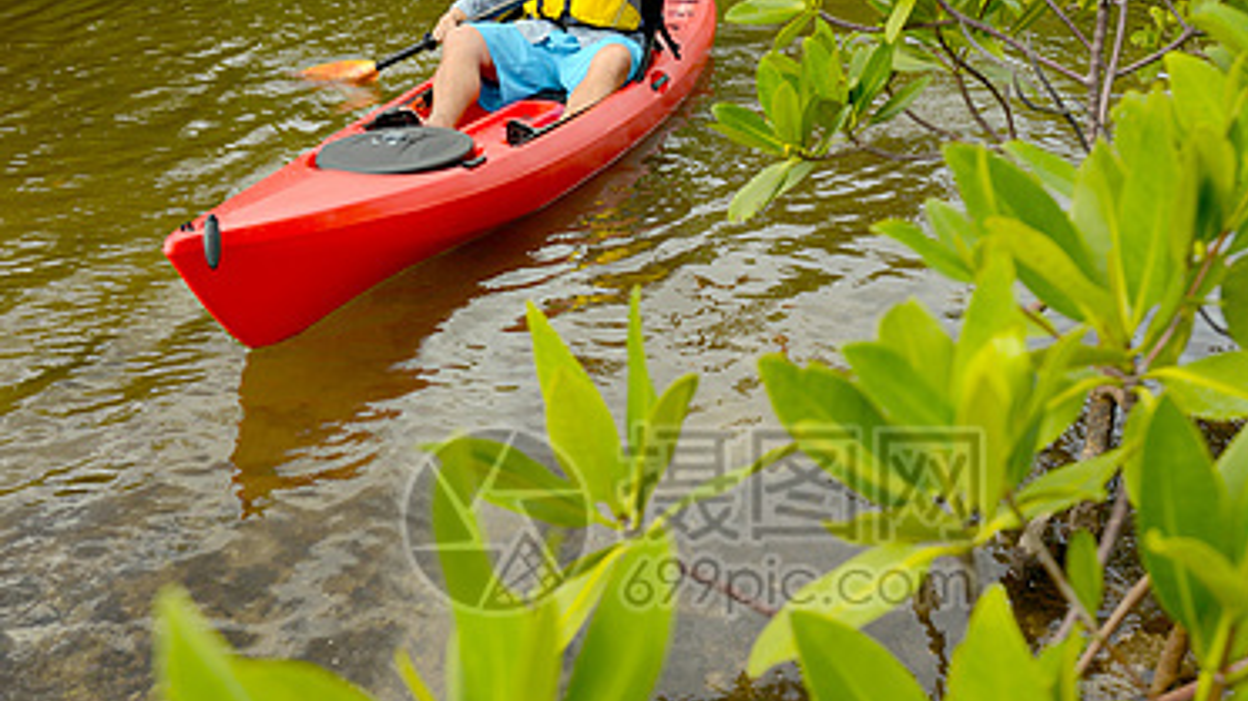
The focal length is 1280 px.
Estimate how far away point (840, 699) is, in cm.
75.8
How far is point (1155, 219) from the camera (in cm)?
89.3
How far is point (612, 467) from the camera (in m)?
0.893
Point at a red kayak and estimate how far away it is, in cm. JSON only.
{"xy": [414, 192], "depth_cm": 300.3}
